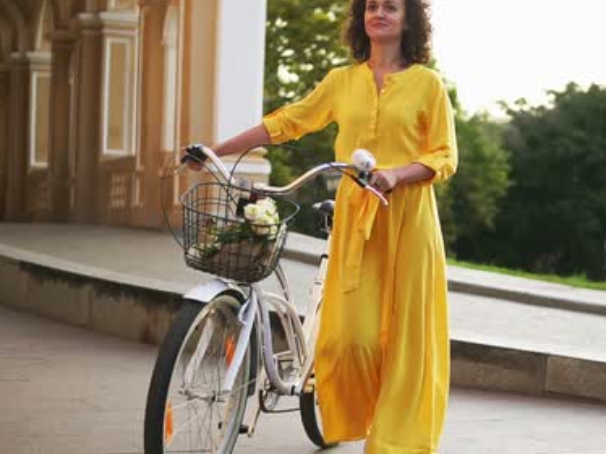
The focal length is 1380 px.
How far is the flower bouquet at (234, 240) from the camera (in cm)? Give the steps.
Opposite edges: (195, 249), (282, 249)
Physical span ~ 29.7 cm
Span in the image = 282 - 195 = 87 px
Depth = focal length * physical span / span in the image = 1380 * 29.7 / 87 = 471.1 cm
